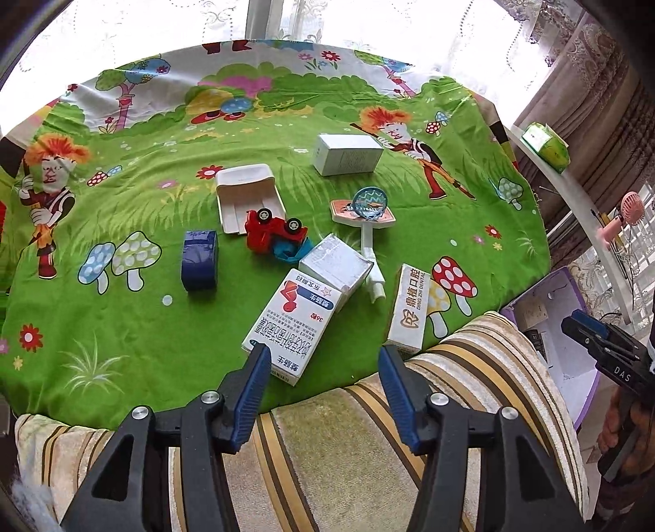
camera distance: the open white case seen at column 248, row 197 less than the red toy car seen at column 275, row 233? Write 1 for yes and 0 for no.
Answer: 0
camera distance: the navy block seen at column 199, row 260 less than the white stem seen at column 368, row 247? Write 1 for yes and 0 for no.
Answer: 1
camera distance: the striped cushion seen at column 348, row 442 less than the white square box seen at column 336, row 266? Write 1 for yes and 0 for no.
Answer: 1
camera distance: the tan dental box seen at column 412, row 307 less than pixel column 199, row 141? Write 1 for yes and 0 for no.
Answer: 1
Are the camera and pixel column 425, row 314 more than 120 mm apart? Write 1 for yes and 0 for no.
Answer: 1
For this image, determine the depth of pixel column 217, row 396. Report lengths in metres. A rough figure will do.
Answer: 0.08 m.
